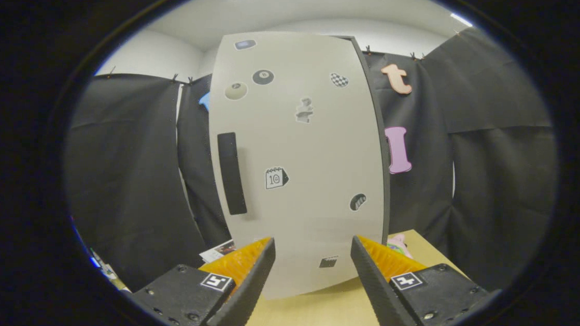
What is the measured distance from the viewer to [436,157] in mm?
738

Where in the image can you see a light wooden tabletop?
[309,322]

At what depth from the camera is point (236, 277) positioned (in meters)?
0.077

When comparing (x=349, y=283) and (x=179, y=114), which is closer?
(x=349, y=283)

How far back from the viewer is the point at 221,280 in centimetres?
6.4

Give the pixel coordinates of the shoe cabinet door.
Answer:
(303, 161)

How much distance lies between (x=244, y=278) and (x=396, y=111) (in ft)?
3.503

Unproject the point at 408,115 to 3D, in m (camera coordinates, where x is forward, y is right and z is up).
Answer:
(0.773, 0.694, 0.345)

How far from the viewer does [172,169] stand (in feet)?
2.940

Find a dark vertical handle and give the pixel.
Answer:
[231,173]

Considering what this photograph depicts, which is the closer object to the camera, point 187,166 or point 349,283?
point 349,283

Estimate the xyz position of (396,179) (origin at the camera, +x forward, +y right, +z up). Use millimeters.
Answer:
(824, 617, -104)

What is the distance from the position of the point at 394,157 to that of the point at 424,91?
60.6cm

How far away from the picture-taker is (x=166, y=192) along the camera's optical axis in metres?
0.822

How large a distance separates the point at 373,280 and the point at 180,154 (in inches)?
47.67

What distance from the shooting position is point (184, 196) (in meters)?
0.953

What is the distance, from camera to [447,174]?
28.07 inches

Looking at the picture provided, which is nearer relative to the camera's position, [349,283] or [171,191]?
[349,283]

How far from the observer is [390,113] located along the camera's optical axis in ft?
2.651

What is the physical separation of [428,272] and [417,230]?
3.760 feet
